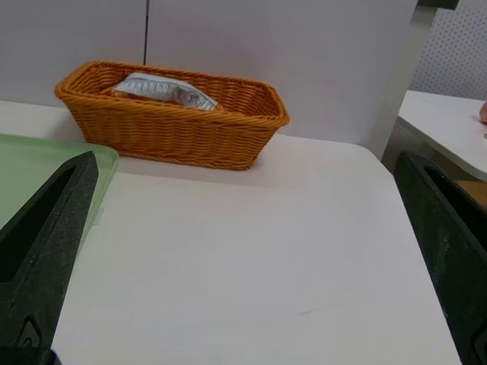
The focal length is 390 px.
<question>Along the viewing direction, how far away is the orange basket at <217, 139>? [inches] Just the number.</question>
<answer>19</answer>
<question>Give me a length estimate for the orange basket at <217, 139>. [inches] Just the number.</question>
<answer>10</answer>
